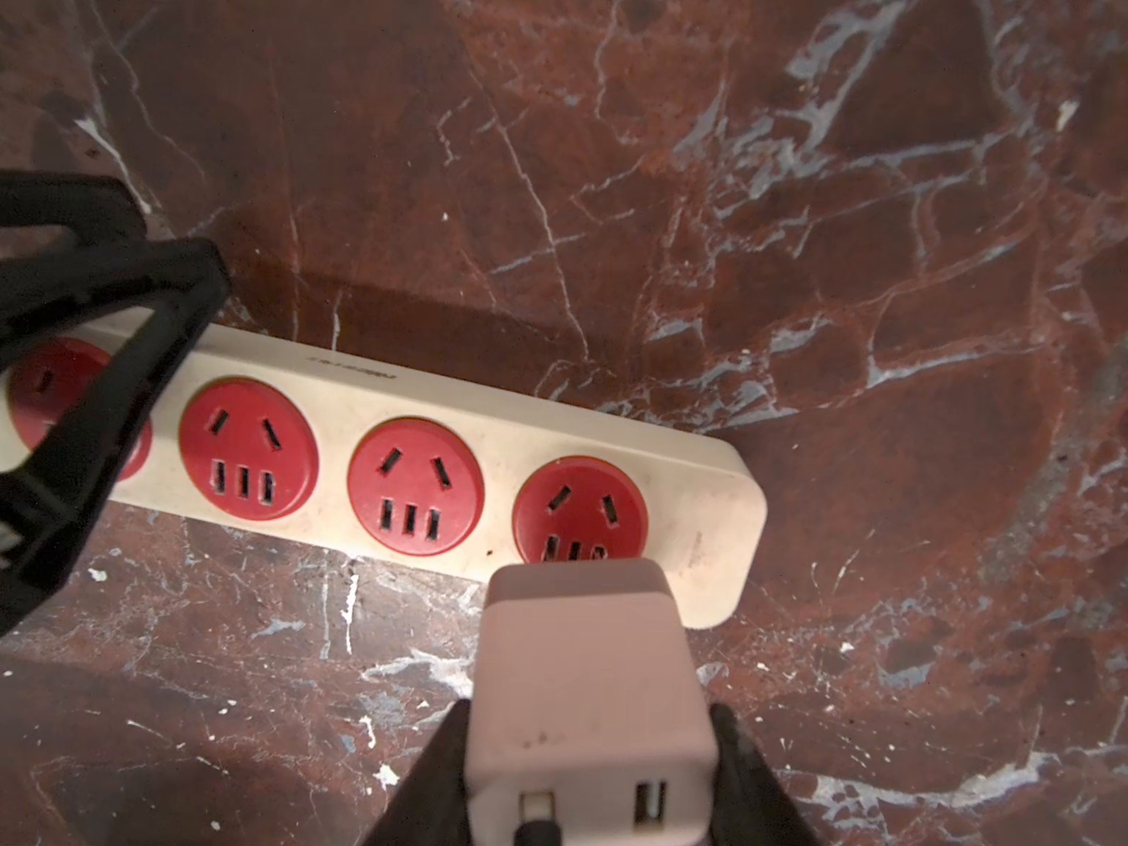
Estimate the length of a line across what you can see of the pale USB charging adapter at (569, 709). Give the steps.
Actual size ≈ 4.0 cm
Edges: (470, 718), (704, 698)
Size in pixels = √((704 − 470)² + (718 − 698)²) = 235 px
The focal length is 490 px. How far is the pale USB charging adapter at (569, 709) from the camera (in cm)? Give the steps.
Depth = focal length × actual size / size in pixels = 490 × 4.0 / 235 = 8.3 cm
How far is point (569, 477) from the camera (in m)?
0.13
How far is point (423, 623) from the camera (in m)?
0.18
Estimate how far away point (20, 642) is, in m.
0.19
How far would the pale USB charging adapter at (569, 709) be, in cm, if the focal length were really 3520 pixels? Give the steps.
Depth = focal length × actual size / size in pixels = 3520 × 4.0 / 235 = 59.9 cm
